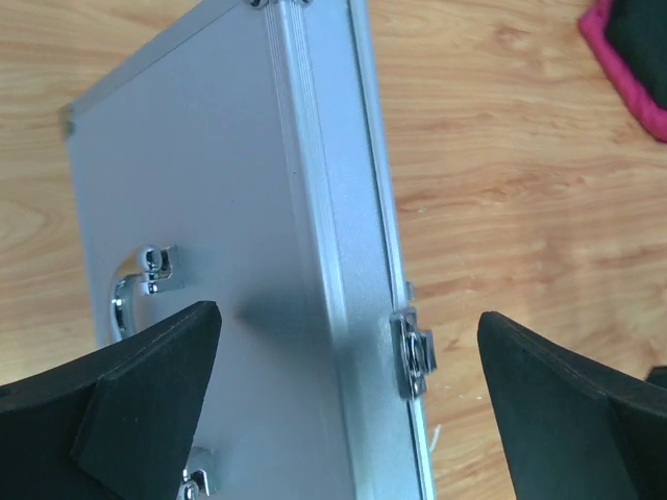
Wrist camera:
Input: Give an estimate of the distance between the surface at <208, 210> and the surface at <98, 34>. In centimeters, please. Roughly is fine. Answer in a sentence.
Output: In the real scene, the surface at <208, 210> and the surface at <98, 34> are separated by 28 centimeters, point to point.
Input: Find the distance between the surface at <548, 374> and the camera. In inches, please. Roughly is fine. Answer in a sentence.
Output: Along the camera's viewing axis, the surface at <548, 374> is 4 inches out.
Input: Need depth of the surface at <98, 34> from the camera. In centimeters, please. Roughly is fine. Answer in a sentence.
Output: The surface at <98, 34> has a depth from the camera of 36 centimeters.
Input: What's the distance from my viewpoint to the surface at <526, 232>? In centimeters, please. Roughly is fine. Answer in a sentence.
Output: Seen from the camera, the surface at <526, 232> lies at a depth of 53 centimeters.
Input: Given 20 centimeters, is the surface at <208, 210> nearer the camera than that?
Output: yes
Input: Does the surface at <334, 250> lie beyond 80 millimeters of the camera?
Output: yes
